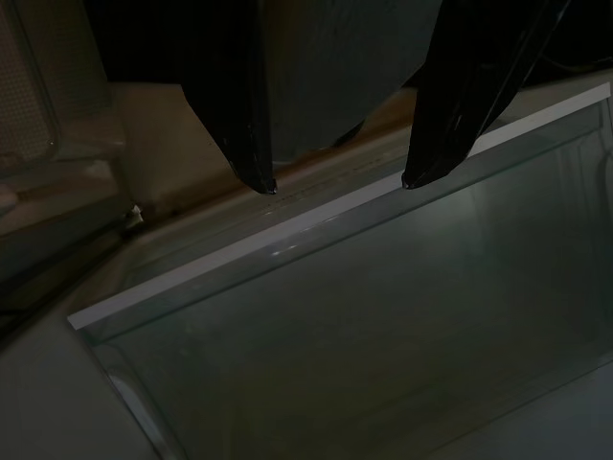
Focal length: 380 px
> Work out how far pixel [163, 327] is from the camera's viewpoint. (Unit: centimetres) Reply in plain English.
Pixel [163, 327] has a depth from the camera of 28.5 cm.
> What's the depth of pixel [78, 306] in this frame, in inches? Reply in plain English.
Measured from the camera, pixel [78, 306] is 10.9 in away.
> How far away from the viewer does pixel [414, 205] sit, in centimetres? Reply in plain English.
From the viewpoint of this photo, pixel [414, 205] is 29.7 cm away.
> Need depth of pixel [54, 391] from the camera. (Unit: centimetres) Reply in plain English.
Measured from the camera, pixel [54, 391] is 22.2 cm away.
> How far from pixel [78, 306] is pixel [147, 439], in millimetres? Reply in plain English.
As the crow flies, pixel [147, 439] to pixel [78, 306] is 114 mm.
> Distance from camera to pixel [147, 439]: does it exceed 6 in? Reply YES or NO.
YES
